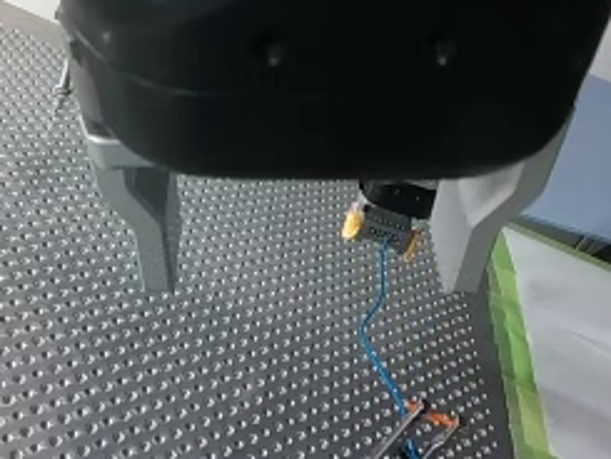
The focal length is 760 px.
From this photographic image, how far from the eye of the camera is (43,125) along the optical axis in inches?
31.04

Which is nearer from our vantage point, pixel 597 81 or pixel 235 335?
pixel 235 335

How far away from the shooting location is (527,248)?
106.4 cm

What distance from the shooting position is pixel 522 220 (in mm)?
1143

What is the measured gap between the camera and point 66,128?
804mm

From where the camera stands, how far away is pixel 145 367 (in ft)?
1.947

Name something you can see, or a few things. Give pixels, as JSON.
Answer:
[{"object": "thin blue cable", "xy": [385, 278]}]

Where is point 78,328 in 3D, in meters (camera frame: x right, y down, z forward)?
(-0.181, 0.079, 0.595)

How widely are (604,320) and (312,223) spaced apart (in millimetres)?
414

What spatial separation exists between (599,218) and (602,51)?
2.070ft

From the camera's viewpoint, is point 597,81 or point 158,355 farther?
point 597,81

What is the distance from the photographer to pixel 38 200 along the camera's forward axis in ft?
2.270

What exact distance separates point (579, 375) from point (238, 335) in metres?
0.424

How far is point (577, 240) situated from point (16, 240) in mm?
843

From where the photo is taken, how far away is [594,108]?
142.9 centimetres

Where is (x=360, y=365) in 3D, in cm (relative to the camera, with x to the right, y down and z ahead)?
(5.1, 12.7, 71.0)

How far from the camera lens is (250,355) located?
65.6 centimetres
